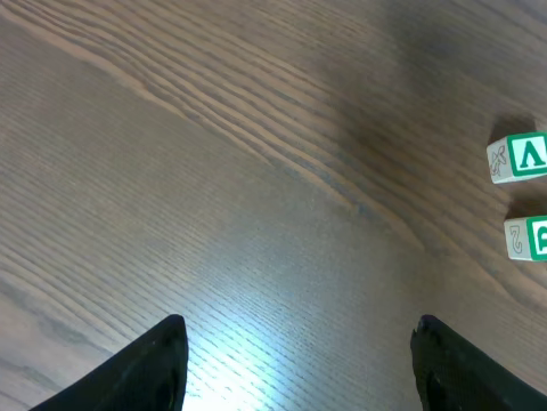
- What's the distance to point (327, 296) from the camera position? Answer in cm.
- 28.3 cm.
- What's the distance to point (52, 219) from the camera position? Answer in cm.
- 31.0 cm.
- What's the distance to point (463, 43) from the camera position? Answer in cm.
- 29.0 cm.
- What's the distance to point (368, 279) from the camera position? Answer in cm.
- 28.1 cm.
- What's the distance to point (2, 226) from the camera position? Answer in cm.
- 31.4 cm.
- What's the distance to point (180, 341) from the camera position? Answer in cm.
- 9.4 cm.
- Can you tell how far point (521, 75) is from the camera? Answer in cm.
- 28.3 cm.
